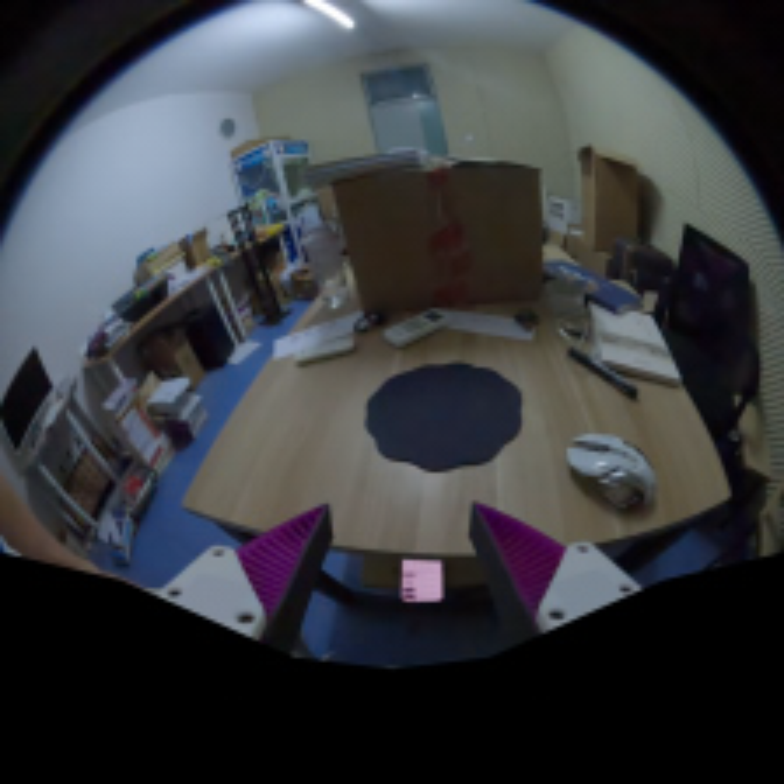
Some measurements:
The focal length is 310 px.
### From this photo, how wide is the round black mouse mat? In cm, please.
Approximately 21.3 centimeters.

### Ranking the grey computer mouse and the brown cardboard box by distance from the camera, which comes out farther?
The brown cardboard box.

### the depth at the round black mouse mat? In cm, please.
Approximately 40.9 centimeters.

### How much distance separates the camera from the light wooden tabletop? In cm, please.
Approximately 42.1 centimeters.

